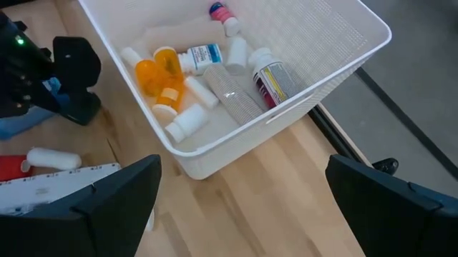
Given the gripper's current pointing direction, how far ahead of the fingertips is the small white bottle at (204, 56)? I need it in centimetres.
38.0
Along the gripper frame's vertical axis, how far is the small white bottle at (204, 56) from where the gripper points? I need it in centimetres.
up by 2.9
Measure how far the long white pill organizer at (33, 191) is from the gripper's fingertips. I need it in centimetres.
38.6
